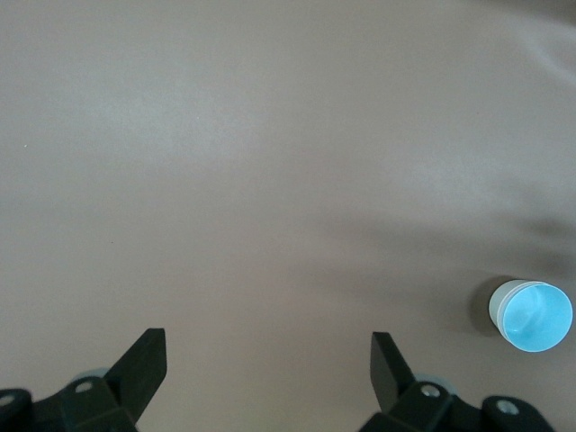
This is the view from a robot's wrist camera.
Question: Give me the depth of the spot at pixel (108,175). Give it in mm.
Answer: approximately 577 millimeters

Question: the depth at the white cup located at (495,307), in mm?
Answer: approximately 598 millimeters

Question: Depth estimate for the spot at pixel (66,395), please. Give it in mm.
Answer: approximately 101 millimeters

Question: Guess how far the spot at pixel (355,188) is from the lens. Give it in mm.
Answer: approximately 595 millimeters

